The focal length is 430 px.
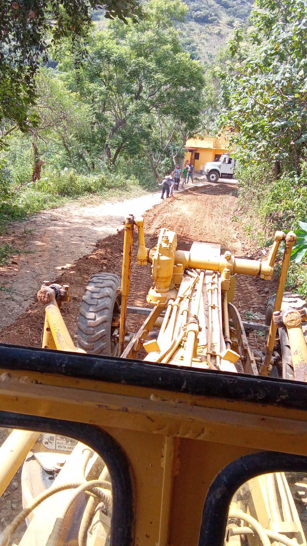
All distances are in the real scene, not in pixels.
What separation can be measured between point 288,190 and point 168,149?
20.5 m

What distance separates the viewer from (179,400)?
0.91 meters

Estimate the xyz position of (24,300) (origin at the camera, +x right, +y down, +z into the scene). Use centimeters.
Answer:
(-217, 45, 720)

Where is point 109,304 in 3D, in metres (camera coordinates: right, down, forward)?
(-0.48, 0.35, 4.70)

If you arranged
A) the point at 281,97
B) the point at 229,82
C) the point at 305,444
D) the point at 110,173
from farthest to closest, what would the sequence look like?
the point at 110,173, the point at 229,82, the point at 281,97, the point at 305,444

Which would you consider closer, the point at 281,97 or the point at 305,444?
the point at 305,444

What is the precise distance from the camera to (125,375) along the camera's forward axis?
3.03 ft

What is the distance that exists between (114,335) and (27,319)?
200cm

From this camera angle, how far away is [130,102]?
2397cm

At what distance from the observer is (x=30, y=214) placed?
13.7 metres

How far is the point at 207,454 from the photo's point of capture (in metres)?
0.96

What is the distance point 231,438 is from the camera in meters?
0.92

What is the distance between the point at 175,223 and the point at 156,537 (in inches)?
553

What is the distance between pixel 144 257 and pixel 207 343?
167 centimetres

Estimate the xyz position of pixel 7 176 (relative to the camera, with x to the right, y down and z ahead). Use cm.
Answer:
(-445, -294, 1312)

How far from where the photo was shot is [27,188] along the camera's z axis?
15.8 meters

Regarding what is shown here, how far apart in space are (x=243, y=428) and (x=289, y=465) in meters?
0.16

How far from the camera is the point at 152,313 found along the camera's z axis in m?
4.77

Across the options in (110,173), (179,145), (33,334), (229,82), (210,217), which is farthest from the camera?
(179,145)

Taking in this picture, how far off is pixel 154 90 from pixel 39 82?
952 centimetres

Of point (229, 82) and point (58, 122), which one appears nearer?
point (229, 82)

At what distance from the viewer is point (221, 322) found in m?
3.80

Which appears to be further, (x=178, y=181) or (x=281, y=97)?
(x=178, y=181)
